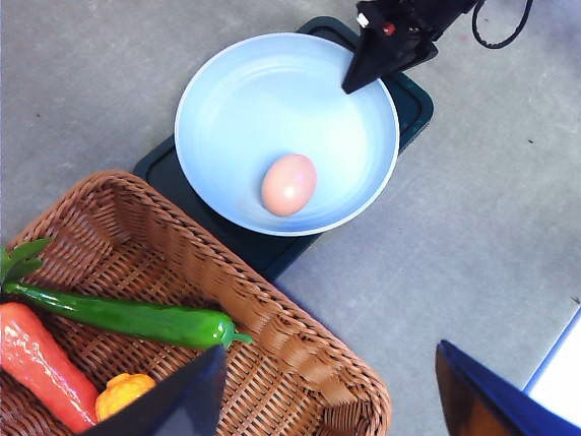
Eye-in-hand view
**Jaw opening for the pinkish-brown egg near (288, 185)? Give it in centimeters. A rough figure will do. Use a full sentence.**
Measured across, the pinkish-brown egg near (288, 185) comes to 5 centimeters.

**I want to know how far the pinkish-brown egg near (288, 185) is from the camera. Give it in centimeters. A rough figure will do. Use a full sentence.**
The pinkish-brown egg near (288, 185) appears at a camera distance of 39 centimeters.

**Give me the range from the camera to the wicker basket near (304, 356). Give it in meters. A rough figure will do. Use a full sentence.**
The wicker basket near (304, 356) is at a depth of 0.36 meters.

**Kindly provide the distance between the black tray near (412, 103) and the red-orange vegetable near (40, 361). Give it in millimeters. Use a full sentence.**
Going straight from the black tray near (412, 103) to the red-orange vegetable near (40, 361) covers 394 millimeters.

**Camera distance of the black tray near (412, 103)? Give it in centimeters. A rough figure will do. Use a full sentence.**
The estimated depth of the black tray near (412, 103) from the camera is 47 centimeters.

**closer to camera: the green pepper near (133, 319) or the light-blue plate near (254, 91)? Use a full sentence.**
Between the green pepper near (133, 319) and the light-blue plate near (254, 91), the one closer to the camera is the green pepper.

